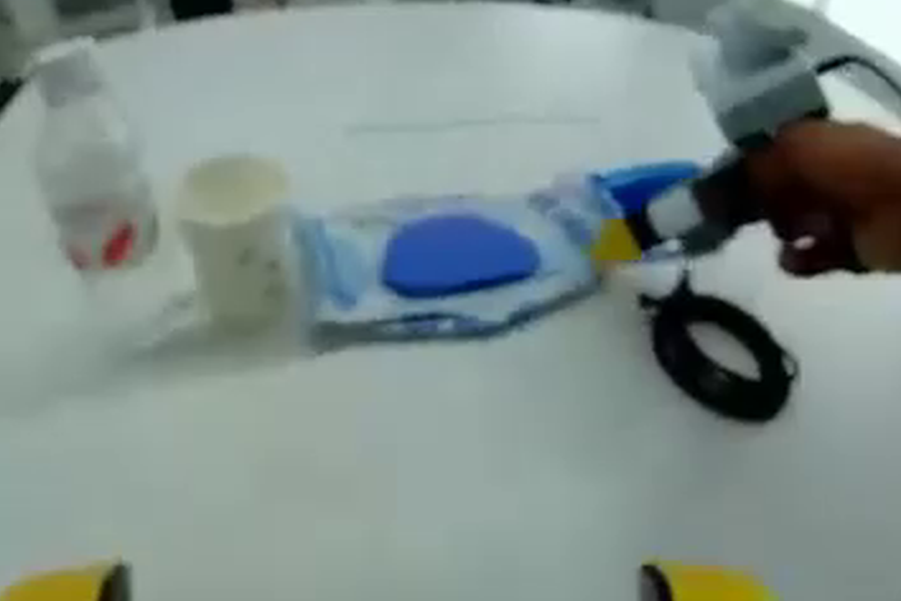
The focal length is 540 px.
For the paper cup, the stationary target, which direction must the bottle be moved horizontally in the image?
Right
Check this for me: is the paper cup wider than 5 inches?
No
